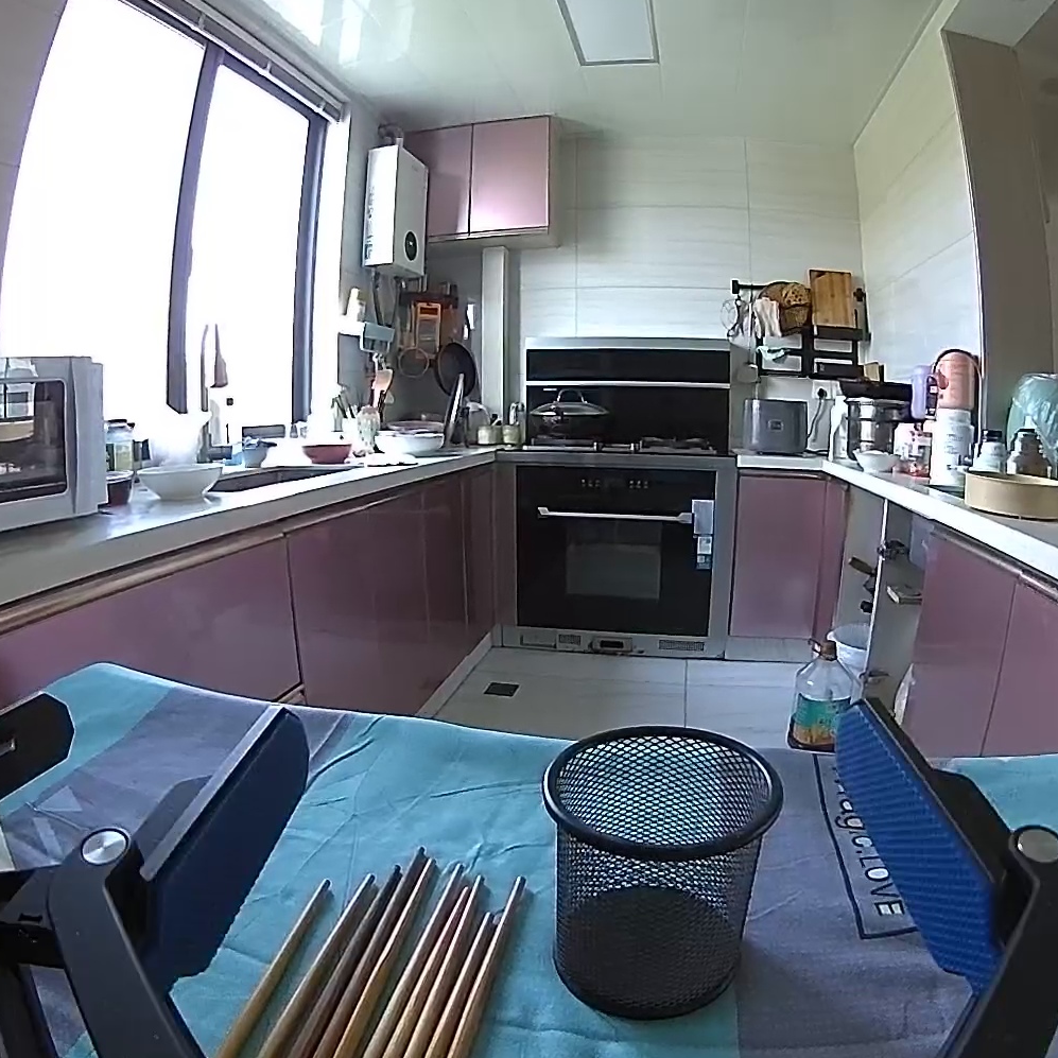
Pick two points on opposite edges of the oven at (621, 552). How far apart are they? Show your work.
Physical span: about 81.8 cm
Edges: (516, 548), (731, 558)
Span in the image = sqrt((731 - 516)^2 + (558 - 548)^2) = 215 px
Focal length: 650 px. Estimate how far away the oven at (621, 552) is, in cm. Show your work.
Depth = focal length * physical span / span in the image = 650 * 81.8 / 215 = 247.3 cm
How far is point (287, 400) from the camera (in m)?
2.309
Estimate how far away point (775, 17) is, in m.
1.531
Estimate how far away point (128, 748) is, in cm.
35.8
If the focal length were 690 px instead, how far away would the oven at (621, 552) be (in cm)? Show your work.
Depth = focal length * physical span / span in the image = 690 * 81.8 / 215 = 262.5 cm
